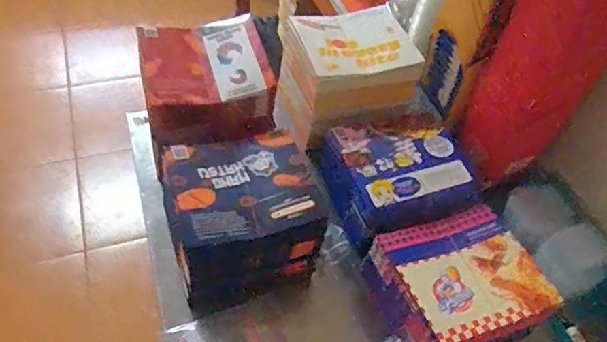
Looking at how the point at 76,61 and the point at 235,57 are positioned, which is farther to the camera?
the point at 76,61

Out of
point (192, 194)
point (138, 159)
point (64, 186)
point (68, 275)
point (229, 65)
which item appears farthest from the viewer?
point (64, 186)

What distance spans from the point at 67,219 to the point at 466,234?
4.618ft

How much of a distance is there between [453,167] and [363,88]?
178 mm

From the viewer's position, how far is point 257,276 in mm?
665

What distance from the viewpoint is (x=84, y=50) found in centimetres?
214.1

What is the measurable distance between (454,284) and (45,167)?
1552 millimetres

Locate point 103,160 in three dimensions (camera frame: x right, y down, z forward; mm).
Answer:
(-705, -37, 1854)

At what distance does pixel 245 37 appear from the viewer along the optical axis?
785mm

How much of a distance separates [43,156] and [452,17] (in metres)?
1.488

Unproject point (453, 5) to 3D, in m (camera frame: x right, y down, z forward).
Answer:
(0.227, -0.250, 0.794)

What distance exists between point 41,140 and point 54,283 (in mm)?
534

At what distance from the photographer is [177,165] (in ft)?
2.195

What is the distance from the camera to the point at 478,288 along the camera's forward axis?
0.635 meters

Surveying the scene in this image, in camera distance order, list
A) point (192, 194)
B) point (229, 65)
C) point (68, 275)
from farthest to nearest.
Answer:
point (68, 275) → point (229, 65) → point (192, 194)

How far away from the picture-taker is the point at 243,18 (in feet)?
2.678

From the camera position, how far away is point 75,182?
5.954ft

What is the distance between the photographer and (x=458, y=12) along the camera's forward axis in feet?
2.594

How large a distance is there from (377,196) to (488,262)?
0.161 meters

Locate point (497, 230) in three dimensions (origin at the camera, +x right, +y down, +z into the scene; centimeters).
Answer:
(25.7, 7.9, 69.4)

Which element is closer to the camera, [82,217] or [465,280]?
[465,280]

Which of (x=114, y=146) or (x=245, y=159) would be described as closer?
(x=245, y=159)

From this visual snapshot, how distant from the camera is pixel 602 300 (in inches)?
26.96
